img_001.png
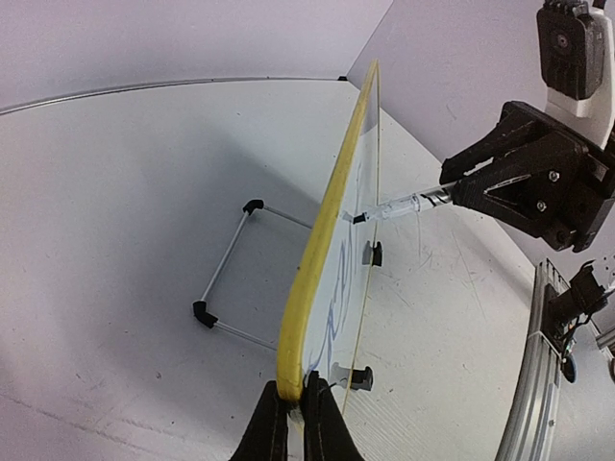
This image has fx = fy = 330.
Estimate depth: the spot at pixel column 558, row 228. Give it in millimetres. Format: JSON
{"answer_mm": 161}
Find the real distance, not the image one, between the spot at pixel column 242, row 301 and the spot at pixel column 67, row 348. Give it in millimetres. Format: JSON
{"answer_mm": 166}
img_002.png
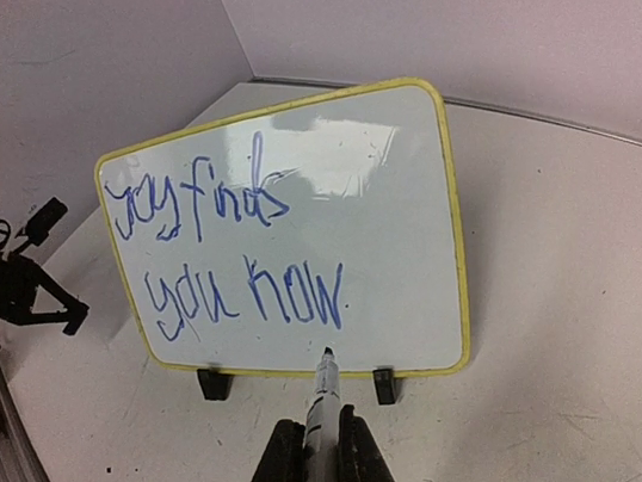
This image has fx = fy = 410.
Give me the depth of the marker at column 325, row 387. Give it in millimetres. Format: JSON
{"answer_mm": 119}
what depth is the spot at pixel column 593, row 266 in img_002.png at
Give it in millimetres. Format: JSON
{"answer_mm": 337}
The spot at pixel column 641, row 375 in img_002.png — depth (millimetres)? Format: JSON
{"answer_mm": 258}
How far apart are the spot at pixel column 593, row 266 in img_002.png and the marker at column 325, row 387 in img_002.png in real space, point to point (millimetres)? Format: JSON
{"answer_mm": 341}
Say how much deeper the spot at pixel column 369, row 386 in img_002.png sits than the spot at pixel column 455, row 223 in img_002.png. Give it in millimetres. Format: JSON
{"answer_mm": 74}
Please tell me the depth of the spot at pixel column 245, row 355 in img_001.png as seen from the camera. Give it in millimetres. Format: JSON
{"answer_mm": 267}
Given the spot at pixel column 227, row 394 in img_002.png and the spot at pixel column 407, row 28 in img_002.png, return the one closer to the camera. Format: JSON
{"answer": "spot at pixel column 227, row 394 in img_002.png"}
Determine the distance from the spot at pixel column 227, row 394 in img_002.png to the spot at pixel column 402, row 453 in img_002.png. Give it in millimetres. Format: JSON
{"answer_mm": 173}
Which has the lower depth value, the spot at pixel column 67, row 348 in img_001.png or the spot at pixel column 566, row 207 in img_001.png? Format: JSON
{"answer": "spot at pixel column 566, row 207 in img_001.png"}
